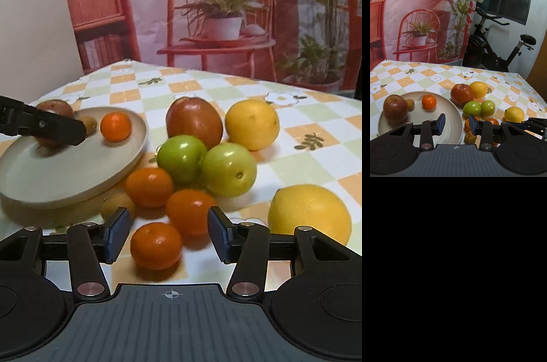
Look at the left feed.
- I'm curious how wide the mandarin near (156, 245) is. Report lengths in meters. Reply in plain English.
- The physical width of the mandarin near (156, 245) comes out to 0.035 metres.
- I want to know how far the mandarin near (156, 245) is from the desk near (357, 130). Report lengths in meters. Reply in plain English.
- A string stretched from the mandarin near (156, 245) to the desk near (357, 130) would measure 0.310 metres.
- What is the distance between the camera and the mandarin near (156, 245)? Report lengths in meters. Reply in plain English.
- Seen from the camera, the mandarin near (156, 245) lies at a depth of 0.161 metres.
